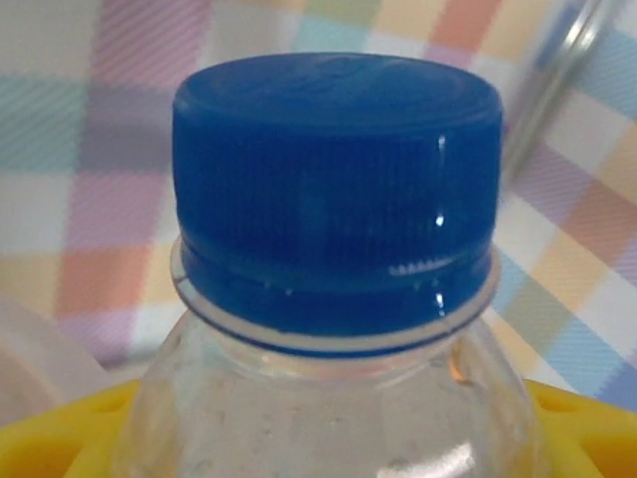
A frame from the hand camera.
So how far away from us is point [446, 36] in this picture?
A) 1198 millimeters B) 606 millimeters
B) 606 millimeters

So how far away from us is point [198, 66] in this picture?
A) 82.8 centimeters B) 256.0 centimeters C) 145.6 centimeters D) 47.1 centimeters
D) 47.1 centimeters

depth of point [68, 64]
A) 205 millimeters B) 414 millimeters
B) 414 millimeters

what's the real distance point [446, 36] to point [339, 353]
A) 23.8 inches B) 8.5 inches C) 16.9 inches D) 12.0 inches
A) 23.8 inches

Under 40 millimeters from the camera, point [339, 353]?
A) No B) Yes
A) No

